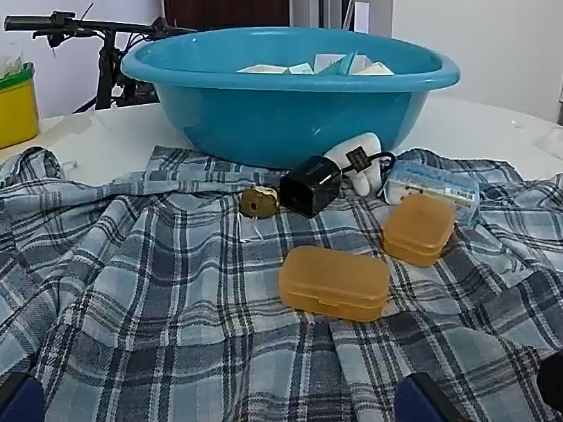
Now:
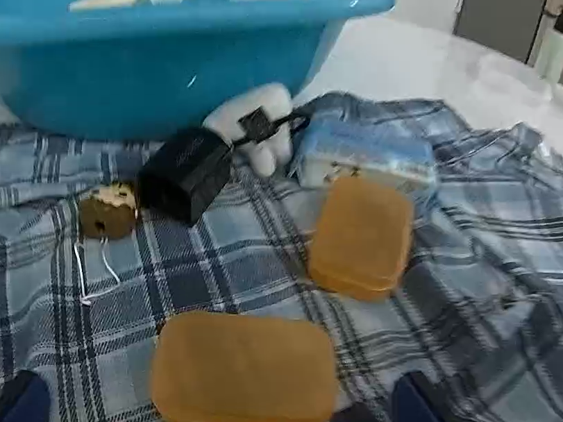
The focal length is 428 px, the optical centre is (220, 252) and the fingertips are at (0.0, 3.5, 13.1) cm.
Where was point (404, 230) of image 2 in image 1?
[448, 223]
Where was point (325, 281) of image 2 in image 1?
[392, 250]
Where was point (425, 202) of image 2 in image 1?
[470, 217]
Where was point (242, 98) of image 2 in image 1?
[350, 141]
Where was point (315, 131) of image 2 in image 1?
[397, 168]
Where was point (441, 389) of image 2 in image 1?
[462, 317]
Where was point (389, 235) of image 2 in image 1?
[436, 223]
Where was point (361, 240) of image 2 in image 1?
[417, 225]
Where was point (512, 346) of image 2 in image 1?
[516, 295]
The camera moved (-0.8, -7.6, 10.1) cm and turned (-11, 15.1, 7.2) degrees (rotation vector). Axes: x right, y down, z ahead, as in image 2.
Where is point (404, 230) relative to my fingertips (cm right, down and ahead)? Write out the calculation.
In image 1: (448, 223)
Lens distortion: significant, but it mostly cancels in the depth
With the camera's turn undone = (448, 223) rotated by (11, -15.1, -7.2) degrees = (314, 125)
Disparity in y = 125 - 230 = -105 px
Pixels from centre = 125 - 252 = -127 px
Depth = (focal length * move down - pixels from centre * move ahead) / disparity = (428 * (-7.6) - (-127) * 10.1) / (-105) = (-3252.8 - (-1282.7)) / (-105) = -1970.1 / (-105) = 18.8 cm
Right of the camera: about 8.7 cm
Down from the camera: about -1.0 cm
Offset = (right, down, depth) - fingertips = (8.7, -1.0, 18.8) - (0.0, 3.5, 13.1) = (8.7, -4.5, 5.7) cm
Between the fingers? no
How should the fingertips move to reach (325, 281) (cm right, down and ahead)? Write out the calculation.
In image 1: (392, 250)
Lens distortion: small
With the camera's turn undone = (392, 250) rotated by (11, -15.1, -7.2) degrees = (267, 155)
Disparity in y = 155 - 281 = -126 px
Pixels from centre = 155 - 252 = -97 px
Depth = (focal length * move down - pixels from centre * move ahead) / disparity = (428 * (-7.6) - (-97) * 10.1) / (-126) = (-3252.8 - (-979.7)) / (-126) = -2273.1 / (-126) = 18.0 cm
Right of the camera = (x - centre x) * depth / focal length = (325 - 220) * 18.0 / 428 = 4.4 cm
Down from the camera = (y - centre y) * depth / focal length = (281 - 252) * 18.0 / 428 = 1.2 cm
Offset = (right, down, depth) - fingertips = (4.4, 1.2, 18.0) - (0.0, 3.5, 13.1) = (4.4, -2.3, 4.9) cm
Between the fingers? no
